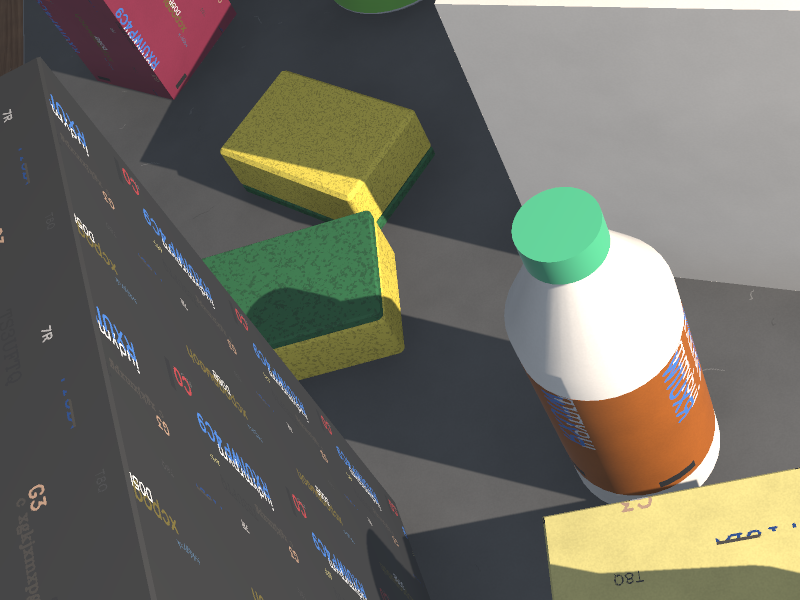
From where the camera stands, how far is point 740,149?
49.3 cm

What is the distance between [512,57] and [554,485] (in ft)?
0.589

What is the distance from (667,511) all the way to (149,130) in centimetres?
42.8

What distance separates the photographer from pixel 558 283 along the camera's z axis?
0.427 metres

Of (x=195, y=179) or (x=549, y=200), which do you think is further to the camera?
(x=195, y=179)

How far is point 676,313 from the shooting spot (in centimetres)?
45.2

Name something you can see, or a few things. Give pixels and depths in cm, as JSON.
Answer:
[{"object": "sponge", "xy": [319, 293], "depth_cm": 60.2}]

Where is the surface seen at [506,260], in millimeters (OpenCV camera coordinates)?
(51, -19, 623)

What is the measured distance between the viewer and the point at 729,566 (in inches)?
16.88

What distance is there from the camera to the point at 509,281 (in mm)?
615

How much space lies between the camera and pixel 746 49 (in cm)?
44.6

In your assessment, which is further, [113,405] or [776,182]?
[776,182]

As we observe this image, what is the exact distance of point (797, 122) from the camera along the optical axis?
469 millimetres

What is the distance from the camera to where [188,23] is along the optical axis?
759 millimetres

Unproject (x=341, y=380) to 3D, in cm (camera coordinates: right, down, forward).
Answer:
(-2.7, 3.8, 61.7)

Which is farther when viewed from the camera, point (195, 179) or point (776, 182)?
point (195, 179)

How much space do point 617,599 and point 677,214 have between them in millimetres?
178

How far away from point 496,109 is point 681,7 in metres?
0.104
